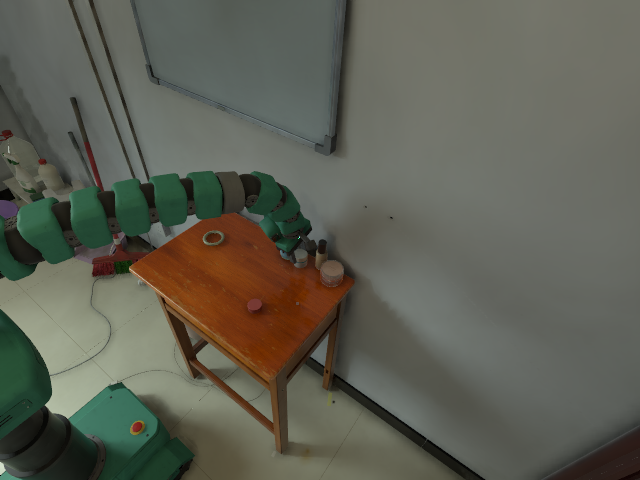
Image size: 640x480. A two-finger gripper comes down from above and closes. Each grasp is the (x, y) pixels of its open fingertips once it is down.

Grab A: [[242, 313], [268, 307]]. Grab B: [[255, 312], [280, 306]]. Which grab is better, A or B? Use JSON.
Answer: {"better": "A", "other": "finger_hits_object"}

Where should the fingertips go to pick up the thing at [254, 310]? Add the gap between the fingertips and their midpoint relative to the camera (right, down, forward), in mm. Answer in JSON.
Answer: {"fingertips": [[243, 309], [266, 306]], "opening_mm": 64, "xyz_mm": [-184, 193, 1026]}

